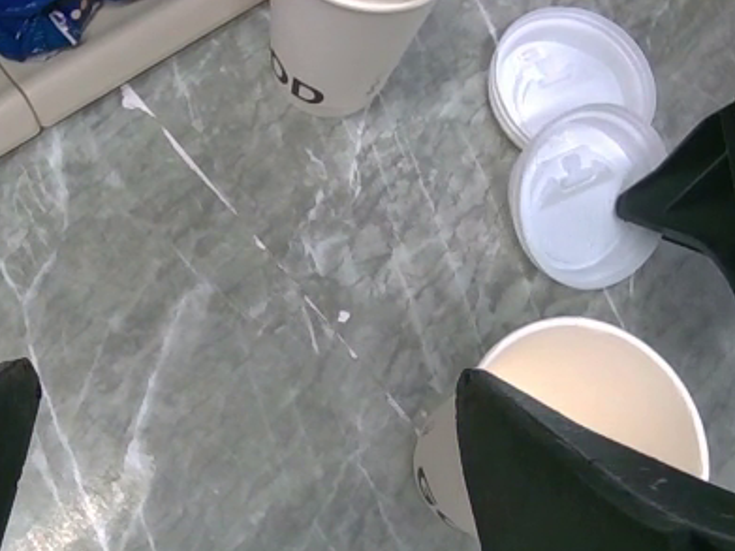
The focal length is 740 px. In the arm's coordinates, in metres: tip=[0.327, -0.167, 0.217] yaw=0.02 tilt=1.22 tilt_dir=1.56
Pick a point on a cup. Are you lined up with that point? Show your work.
Cup: at (585, 367)
Where the gripper would land if lowered straight down: (222, 480)
Gap right in the picture ≈ 0.133 m
Gap up in the picture ≈ 0.036 m
Picture right, in the arm's axes = (cos(yaw), sin(yaw)) = (cos(0.02), sin(0.02)) = (1.000, 0.020)
Picture up, in the arm's axes = (-sin(yaw), cos(yaw)) = (-0.020, 1.000)
Move = gap right × picture right + gap up × picture up = 0.133 × (1.000, 0.020) + 0.036 × (-0.020, 1.000) = (0.132, 0.039) m
Goal = tip + move = (0.327, -0.167) + (0.132, 0.039) = (0.459, -0.128) m
Distance to move = √(0.132² + 0.039²) = 0.138 m
Lined up (within 0.02 m)? 0.138 ≥ 0.02, so no
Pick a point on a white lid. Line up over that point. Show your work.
White lid: at (594, 151)
Where the gripper would land if lowered straight down: (222, 480)
Gap right in the picture ≈ 0.190 m
Gap up in the picture ≈ 0.172 m
Picture right, in the arm's axes = (cos(yaw), sin(yaw)) = (cos(0.02), sin(0.02)) = (1.000, 0.020)
Picture up, in the arm's axes = (-sin(yaw), cos(yaw)) = (-0.020, 1.000)
Move = gap right × picture right + gap up × picture up = 0.190 × (1.000, 0.020) + 0.172 × (-0.020, 1.000) = (0.187, 0.176) m
Goal = tip + move = (0.327, -0.167) + (0.187, 0.176) = (0.514, 0.009) m
Distance to move = √(0.187² + 0.176²) = 0.257 m
Lined up already (within 0.02 m)? 0.257 ≥ 0.02, so no
